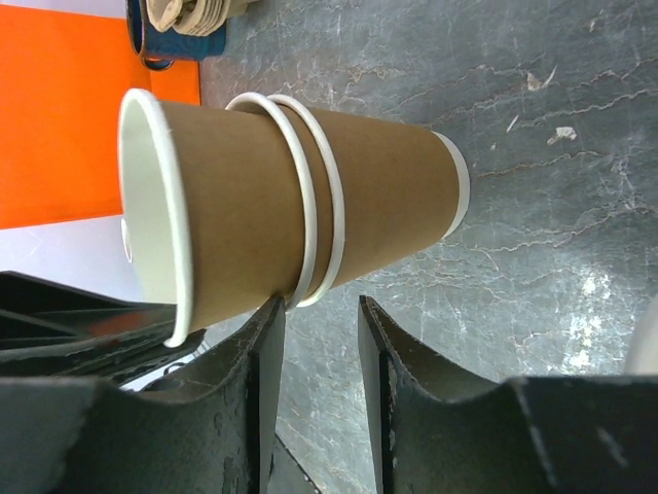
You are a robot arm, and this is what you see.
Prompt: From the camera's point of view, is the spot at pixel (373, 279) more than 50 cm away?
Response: no

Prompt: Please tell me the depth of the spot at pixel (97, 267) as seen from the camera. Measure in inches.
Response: 27.3 in

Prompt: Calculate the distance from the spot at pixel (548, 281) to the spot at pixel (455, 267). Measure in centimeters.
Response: 4.9 cm

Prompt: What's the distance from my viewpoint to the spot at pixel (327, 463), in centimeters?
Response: 37.4 cm

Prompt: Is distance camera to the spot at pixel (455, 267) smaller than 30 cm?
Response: yes

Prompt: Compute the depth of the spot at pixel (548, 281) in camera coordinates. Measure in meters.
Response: 0.174 m

